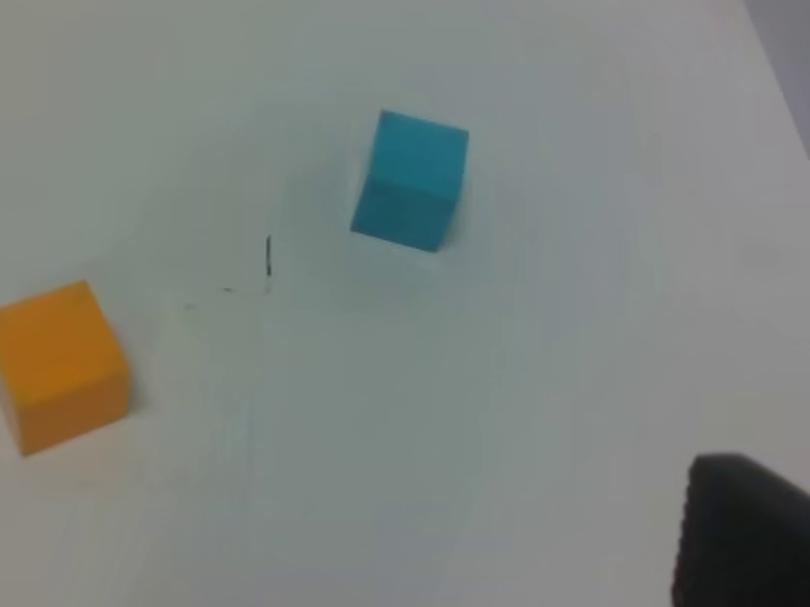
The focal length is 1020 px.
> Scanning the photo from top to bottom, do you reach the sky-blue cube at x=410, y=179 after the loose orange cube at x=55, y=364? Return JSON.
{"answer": "no"}
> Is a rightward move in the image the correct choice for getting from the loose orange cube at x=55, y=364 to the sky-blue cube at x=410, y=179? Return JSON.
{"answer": "yes"}
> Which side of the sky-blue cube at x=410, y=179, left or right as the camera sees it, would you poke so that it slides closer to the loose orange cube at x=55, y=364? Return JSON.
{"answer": "right"}
